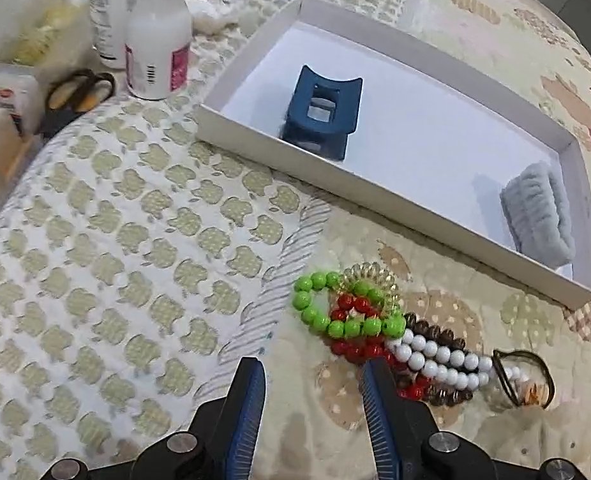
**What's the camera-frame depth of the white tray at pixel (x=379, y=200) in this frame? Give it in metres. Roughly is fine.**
0.25 m.

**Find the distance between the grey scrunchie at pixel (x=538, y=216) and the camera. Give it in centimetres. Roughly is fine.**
26 cm.

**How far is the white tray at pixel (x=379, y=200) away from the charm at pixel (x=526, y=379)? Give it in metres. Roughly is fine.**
0.16 m.

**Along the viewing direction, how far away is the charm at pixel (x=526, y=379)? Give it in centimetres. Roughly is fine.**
22 cm.

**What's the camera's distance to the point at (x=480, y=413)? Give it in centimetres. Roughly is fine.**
21 cm.

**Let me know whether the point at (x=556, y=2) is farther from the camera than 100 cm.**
Yes.

